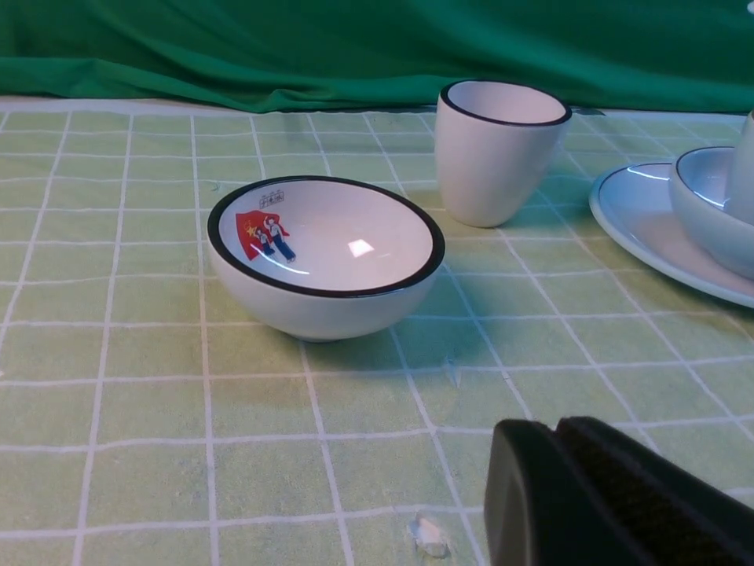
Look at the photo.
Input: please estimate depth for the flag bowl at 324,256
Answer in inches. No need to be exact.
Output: 15 in
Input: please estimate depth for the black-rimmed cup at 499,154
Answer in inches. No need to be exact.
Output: 16 in
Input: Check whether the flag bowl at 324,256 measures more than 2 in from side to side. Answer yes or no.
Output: yes
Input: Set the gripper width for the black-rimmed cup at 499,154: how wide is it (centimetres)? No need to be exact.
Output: 7 cm
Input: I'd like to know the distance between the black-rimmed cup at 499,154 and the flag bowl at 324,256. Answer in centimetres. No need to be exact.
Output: 12 cm
